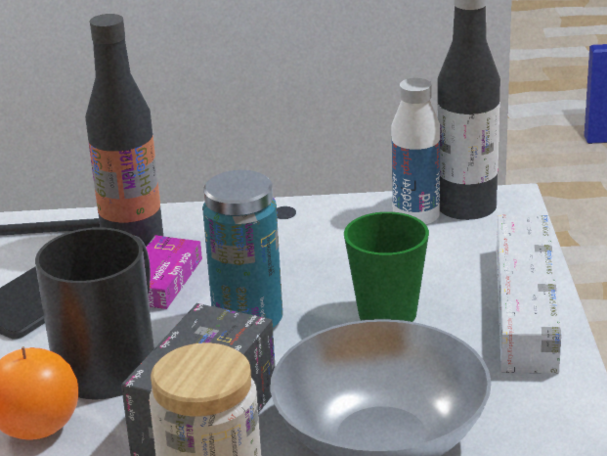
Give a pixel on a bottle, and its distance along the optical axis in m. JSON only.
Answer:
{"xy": [468, 114], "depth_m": 1.346}

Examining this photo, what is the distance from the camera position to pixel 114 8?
161.7cm

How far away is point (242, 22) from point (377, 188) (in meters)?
0.269

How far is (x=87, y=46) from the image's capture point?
163.8 centimetres

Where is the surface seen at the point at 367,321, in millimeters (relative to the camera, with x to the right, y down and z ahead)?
(52, 76, 1160)

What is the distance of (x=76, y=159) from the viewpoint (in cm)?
171.0

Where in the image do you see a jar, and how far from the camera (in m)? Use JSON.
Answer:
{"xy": [242, 244], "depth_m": 1.192}

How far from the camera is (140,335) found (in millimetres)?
1169

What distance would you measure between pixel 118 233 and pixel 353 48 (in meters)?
0.551

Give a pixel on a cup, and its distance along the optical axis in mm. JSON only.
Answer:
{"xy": [386, 273], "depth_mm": 1205}

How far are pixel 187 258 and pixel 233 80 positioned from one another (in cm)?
39.8

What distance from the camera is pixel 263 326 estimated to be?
1.131 m

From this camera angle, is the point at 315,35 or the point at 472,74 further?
the point at 315,35

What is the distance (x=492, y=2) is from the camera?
162.7cm

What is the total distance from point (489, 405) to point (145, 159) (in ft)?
1.327

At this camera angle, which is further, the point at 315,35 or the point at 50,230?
the point at 315,35

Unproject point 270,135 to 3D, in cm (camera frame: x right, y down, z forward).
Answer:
(-4.0, -11.0, 170.3)

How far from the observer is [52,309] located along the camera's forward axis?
1.146 metres

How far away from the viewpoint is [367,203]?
1.443m

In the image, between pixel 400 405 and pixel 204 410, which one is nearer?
pixel 204 410
